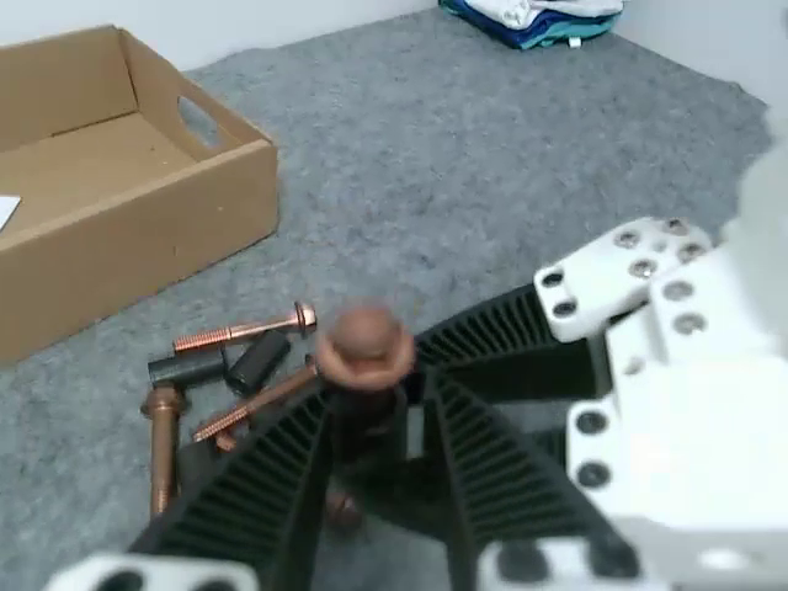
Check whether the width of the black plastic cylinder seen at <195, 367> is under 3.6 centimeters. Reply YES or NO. YES
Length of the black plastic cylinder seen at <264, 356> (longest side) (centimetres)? 3.7
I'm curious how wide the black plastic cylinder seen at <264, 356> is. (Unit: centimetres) 1.7
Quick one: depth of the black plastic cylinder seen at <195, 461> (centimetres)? 23.8
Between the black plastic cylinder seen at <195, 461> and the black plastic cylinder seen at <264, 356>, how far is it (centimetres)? 6.0
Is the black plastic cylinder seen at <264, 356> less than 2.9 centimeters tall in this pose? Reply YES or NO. YES
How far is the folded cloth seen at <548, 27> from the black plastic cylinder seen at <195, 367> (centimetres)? 53.7
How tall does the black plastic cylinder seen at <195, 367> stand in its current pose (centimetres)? 1.7
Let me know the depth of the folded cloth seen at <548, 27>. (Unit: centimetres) 60.4
